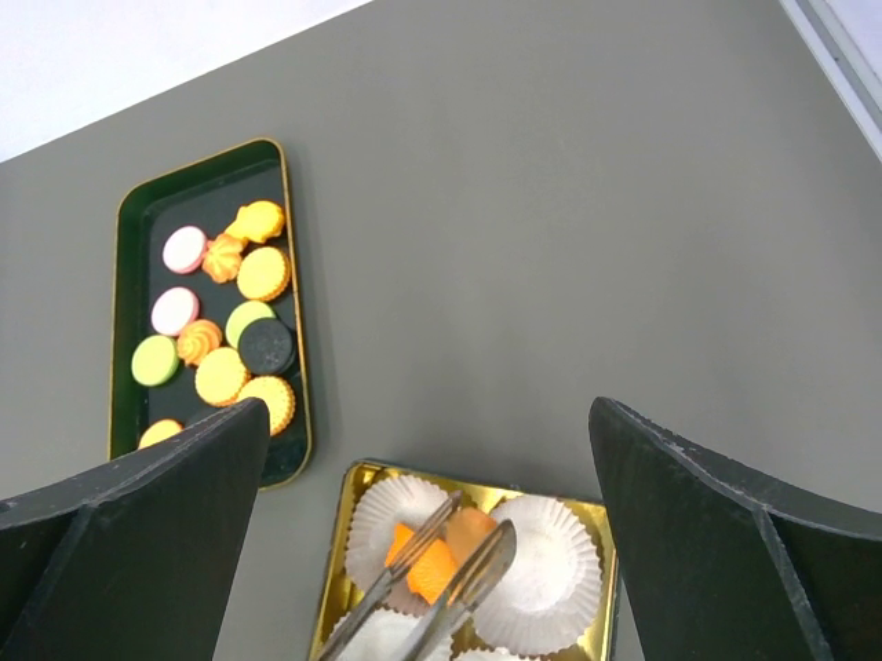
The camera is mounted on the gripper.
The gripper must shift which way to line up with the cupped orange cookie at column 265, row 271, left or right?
left
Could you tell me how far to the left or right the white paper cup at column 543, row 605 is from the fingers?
right 6.6 centimeters
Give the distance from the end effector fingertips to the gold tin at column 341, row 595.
approximately 25.2 centimeters
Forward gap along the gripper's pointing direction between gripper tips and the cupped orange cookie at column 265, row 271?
approximately 25.2 centimeters
